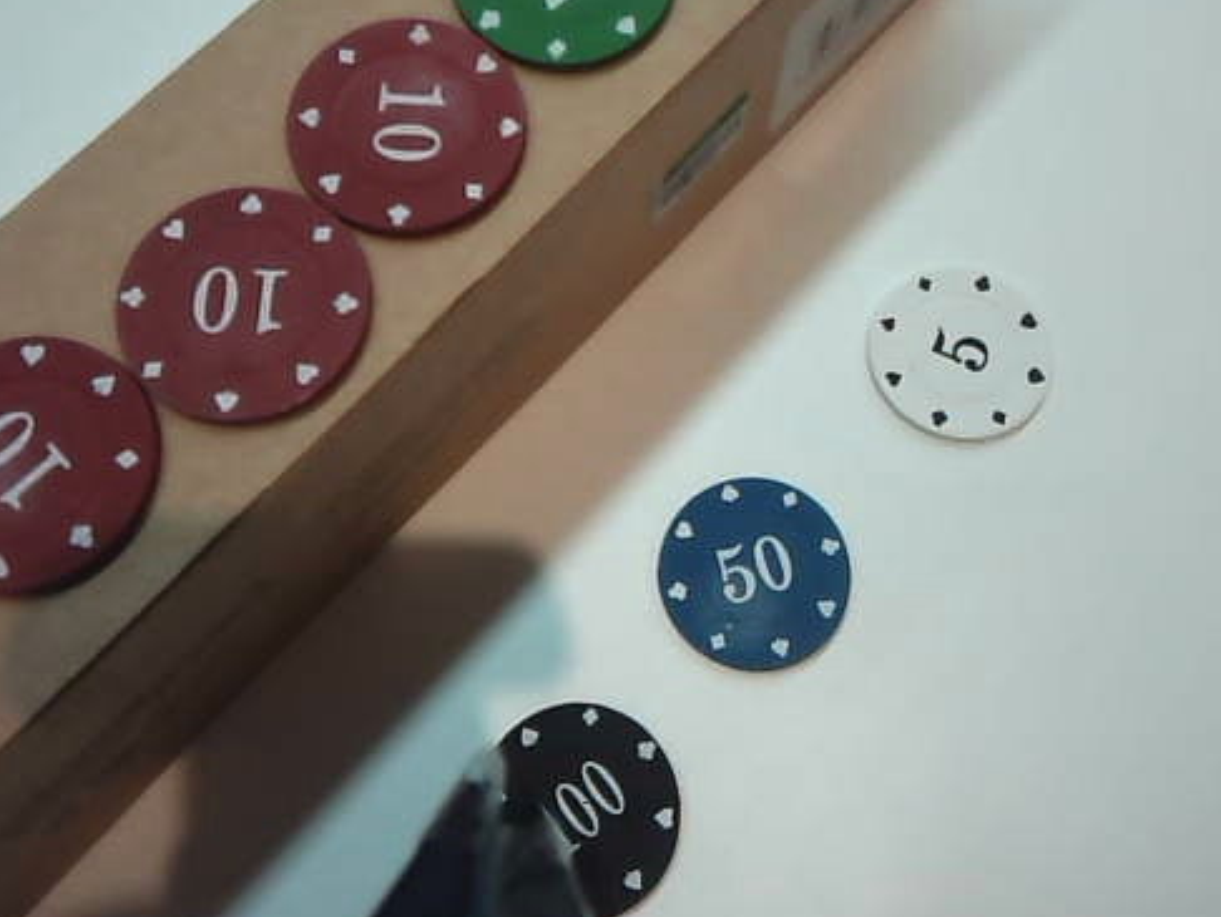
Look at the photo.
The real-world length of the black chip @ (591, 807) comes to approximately 3.7 cm.
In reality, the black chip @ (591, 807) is 2.3 cm wide.
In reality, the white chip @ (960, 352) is 3.8 cm wide.
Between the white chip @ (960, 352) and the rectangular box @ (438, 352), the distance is 11.9 cm.
